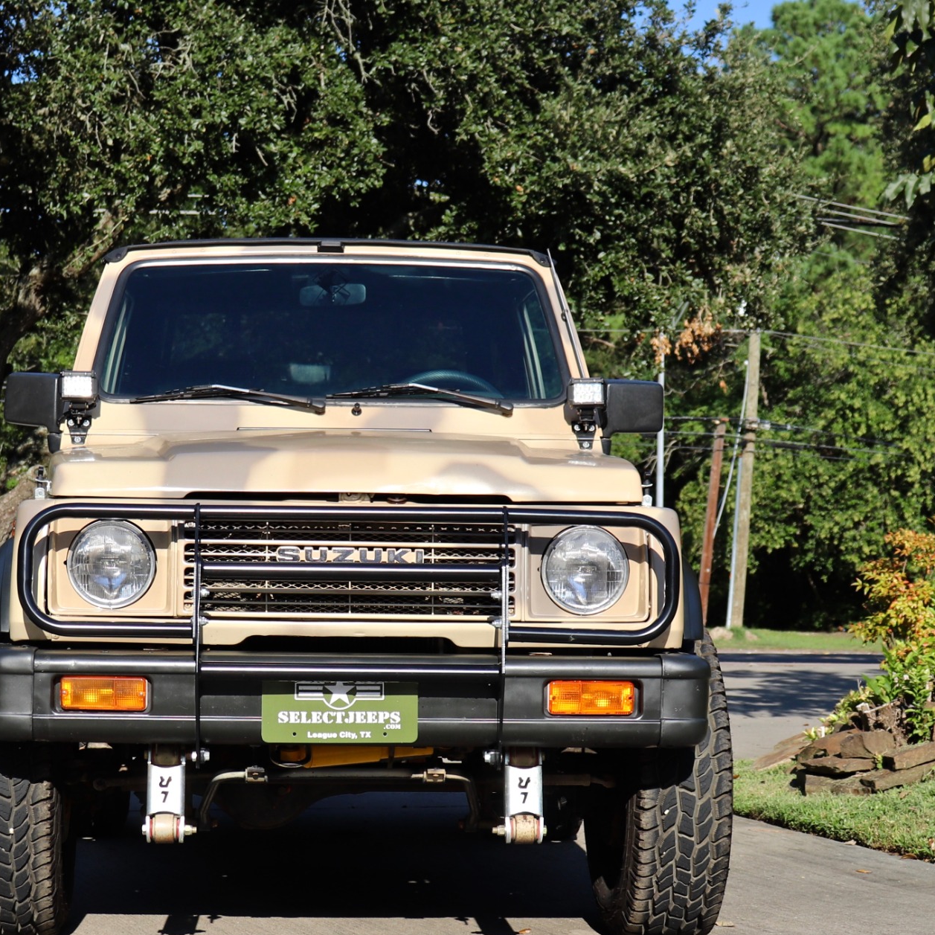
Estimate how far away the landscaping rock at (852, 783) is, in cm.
843.0
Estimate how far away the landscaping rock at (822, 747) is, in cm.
881.2
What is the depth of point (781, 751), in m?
9.828
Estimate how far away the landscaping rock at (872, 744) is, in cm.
851.6
